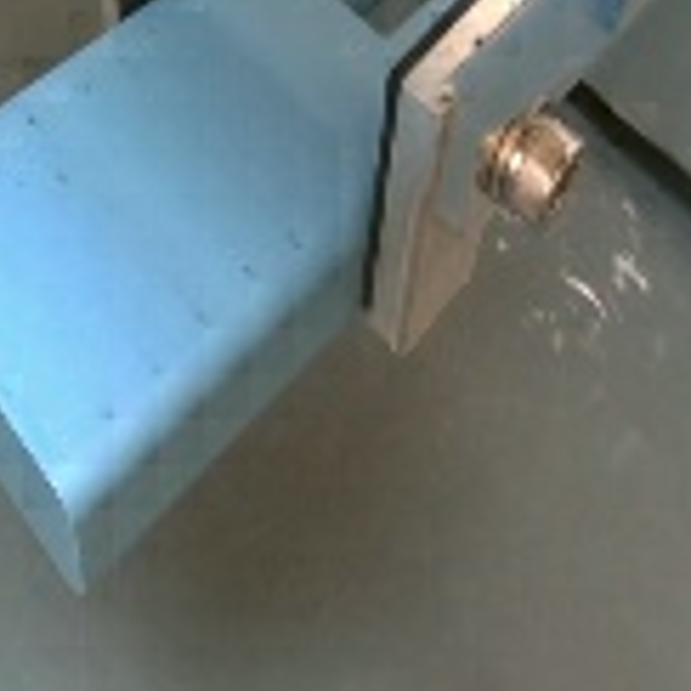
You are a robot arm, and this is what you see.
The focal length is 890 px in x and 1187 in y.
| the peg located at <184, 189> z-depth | 4.9 in. |
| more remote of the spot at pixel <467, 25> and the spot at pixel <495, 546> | The spot at pixel <495, 546>. |
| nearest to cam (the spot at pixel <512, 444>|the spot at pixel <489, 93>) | The spot at pixel <489, 93>. |
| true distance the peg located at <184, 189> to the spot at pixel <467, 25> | 1.7 in. |
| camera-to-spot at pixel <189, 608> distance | 8.4 in. |
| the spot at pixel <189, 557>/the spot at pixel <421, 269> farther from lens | The spot at pixel <189, 557>. |
